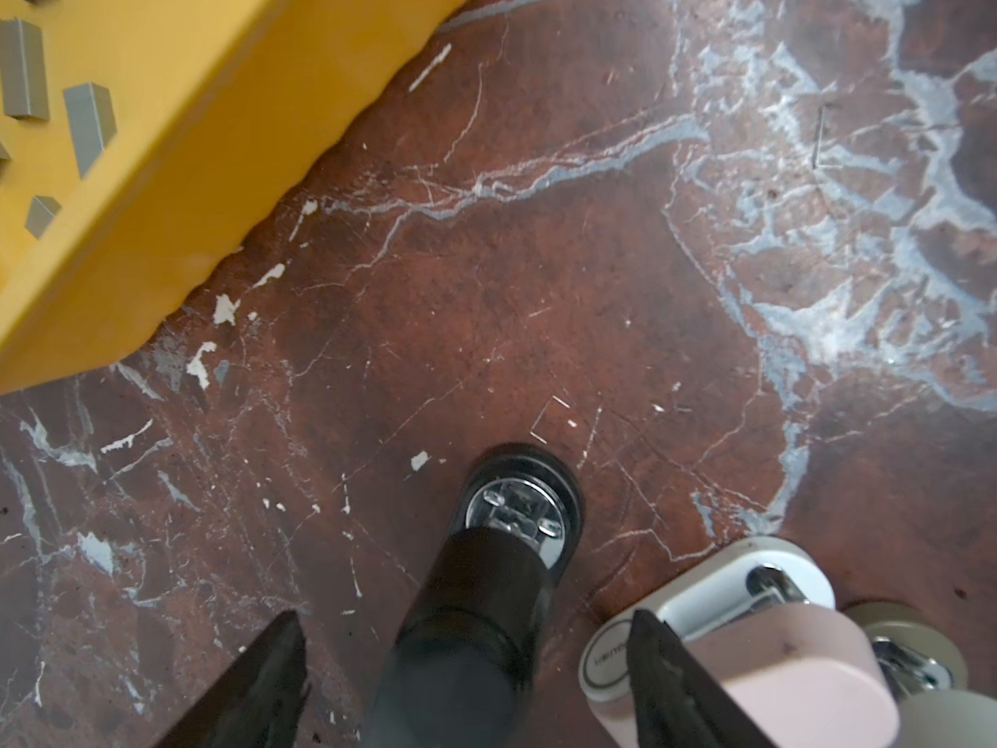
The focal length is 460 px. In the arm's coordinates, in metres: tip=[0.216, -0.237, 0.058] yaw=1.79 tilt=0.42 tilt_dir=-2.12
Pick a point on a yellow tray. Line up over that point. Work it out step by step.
Yellow tray: pixel (238, 61)
Going straight down, the gripper lands at: (462, 638)
Offset right in the image ~ -0.033 m
Offset up in the image ~ 0.100 m
Image right, in the arm's axes = (cos(yaw), sin(yaw)) = (cos(1.79), sin(1.79)) = (-0.217, 0.976)
Image up, in the arm's axes = (-sin(yaw), cos(yaw)) = (-0.976, -0.217)
Move = offset right * image right + offset up * image up = -0.033 * (-0.217, 0.976) + 0.100 * (-0.976, -0.217) = (-0.090, -0.054) m
Target = tip + move = (0.216, -0.237) + (-0.090, -0.054) = (0.126, -0.291) m
Distance to move = sqrt((-0.090)**2 + (-0.054)**2) = 0.105 m
Already lined up (within 0.02 m)? 0.105 >= 0.02, so no
